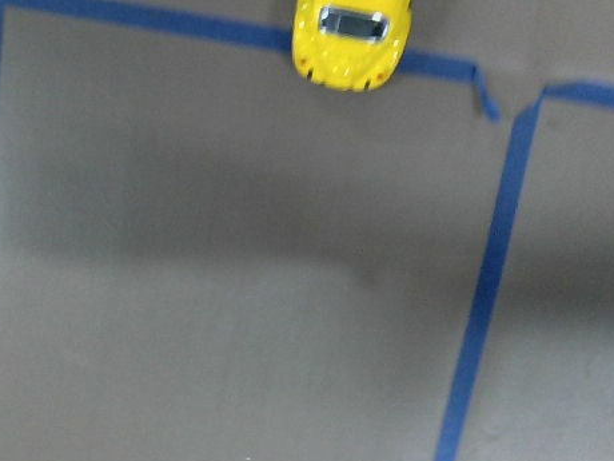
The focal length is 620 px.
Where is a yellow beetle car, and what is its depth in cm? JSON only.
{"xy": [353, 16], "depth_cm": 24.7}
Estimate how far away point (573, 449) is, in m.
0.301
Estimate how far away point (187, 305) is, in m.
0.296
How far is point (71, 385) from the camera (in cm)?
30.5
